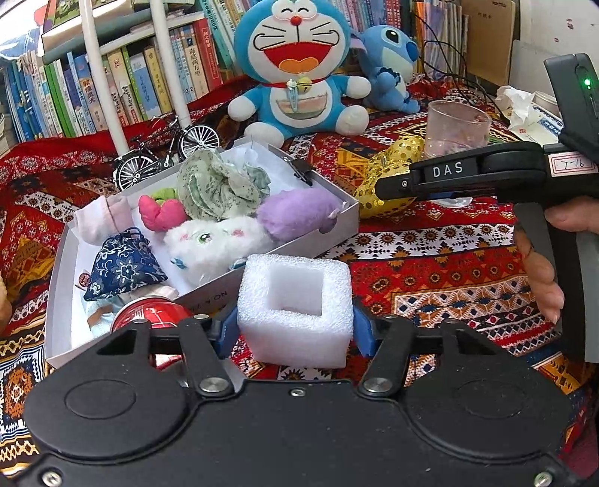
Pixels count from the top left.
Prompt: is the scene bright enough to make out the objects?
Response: Yes, well lit

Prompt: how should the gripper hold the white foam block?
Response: Lightly by its sides, foam dents easily

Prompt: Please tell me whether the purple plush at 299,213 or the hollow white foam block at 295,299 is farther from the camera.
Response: purple plush

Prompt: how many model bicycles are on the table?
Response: There is one model bicycle.

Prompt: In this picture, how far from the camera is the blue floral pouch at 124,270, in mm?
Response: 200

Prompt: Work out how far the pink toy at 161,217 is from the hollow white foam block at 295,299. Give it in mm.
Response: 183

